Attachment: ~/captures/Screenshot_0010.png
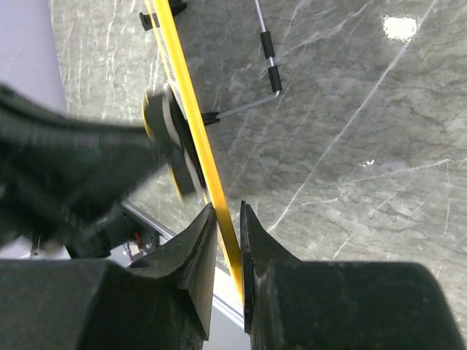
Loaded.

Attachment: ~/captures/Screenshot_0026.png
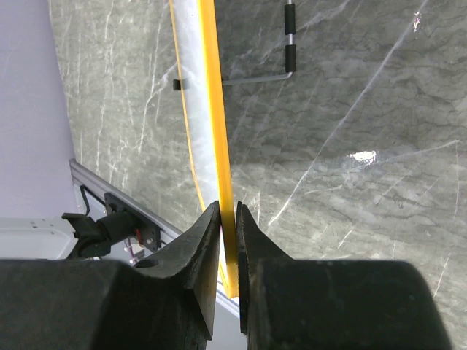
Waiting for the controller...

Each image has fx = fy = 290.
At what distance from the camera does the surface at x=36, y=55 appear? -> 25.0 in
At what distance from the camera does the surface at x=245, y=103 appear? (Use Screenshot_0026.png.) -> 13.6 in
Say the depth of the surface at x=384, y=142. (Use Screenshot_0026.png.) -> 10.2 in
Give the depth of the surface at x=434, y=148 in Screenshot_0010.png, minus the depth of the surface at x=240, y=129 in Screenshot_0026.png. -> -4.9 in
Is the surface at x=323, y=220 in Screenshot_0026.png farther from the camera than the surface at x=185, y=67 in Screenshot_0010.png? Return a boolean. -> true
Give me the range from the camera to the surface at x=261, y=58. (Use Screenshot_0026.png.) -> 12.4 in
